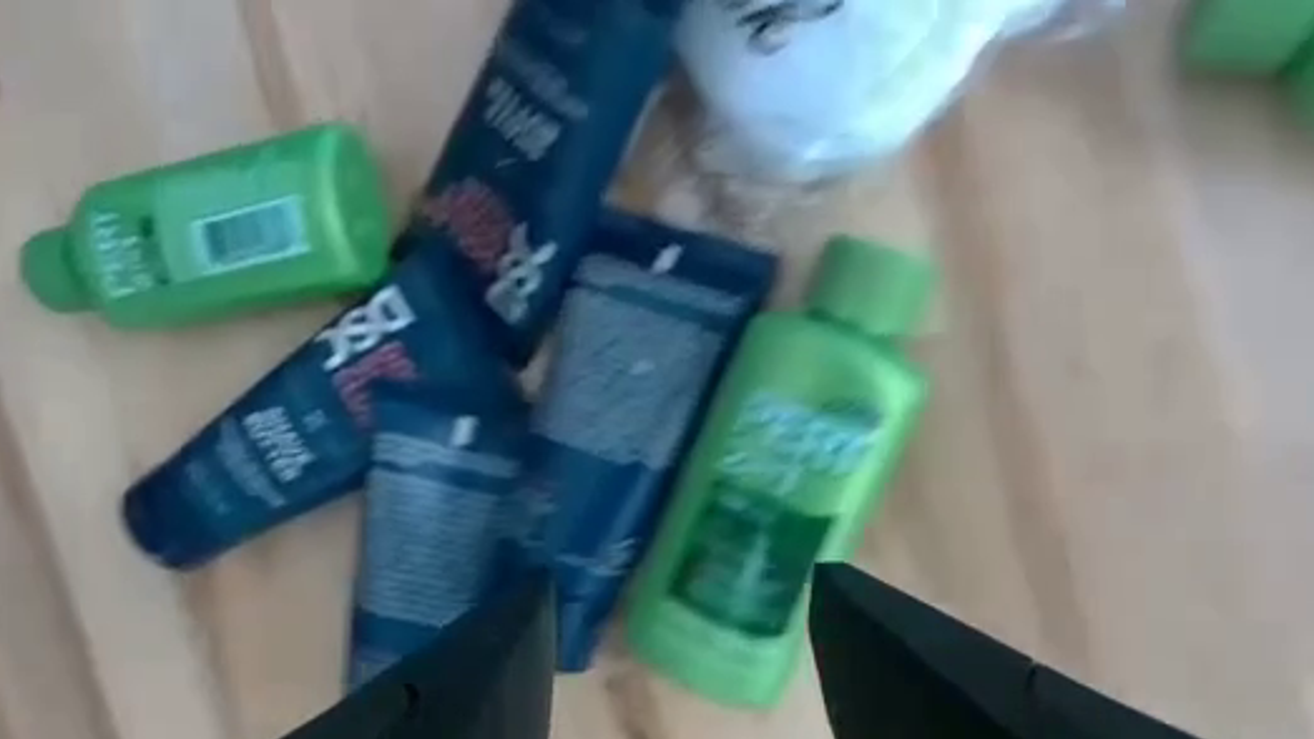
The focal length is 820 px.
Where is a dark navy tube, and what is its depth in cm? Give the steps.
Location: (667, 285)
Edges: (538, 400), (677, 466)
Size in the image = √((677 − 538)² + (466 − 400)²) = 154 px
Real size ≈ 3.3 cm
Depth = focal length × real size ÷ size in the image = 820 × 3.3 ÷ 154 = 17.6 cm
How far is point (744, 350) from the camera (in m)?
0.159
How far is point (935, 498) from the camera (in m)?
0.173
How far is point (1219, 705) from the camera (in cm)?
16.2
